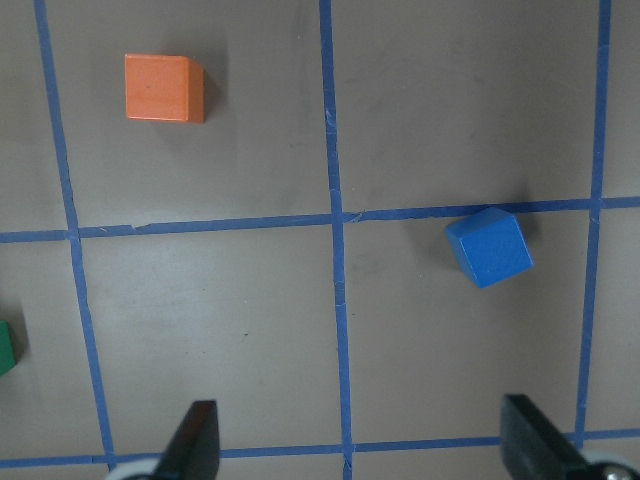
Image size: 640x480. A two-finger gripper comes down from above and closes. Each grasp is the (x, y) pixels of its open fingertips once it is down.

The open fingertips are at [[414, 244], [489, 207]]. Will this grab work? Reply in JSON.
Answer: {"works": false, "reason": "finger_hits_object"}

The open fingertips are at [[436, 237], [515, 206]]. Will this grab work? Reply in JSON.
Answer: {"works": true}

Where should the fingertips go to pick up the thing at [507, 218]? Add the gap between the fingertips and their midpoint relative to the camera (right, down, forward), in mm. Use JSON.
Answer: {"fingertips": [[446, 261], [522, 228]], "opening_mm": 71, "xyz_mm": [143, 4, 410]}

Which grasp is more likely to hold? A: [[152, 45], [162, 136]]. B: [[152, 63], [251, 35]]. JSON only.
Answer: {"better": "A", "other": "finger_hits_object"}

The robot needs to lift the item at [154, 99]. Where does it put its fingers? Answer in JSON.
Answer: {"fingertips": [[121, 98], [220, 78]]}

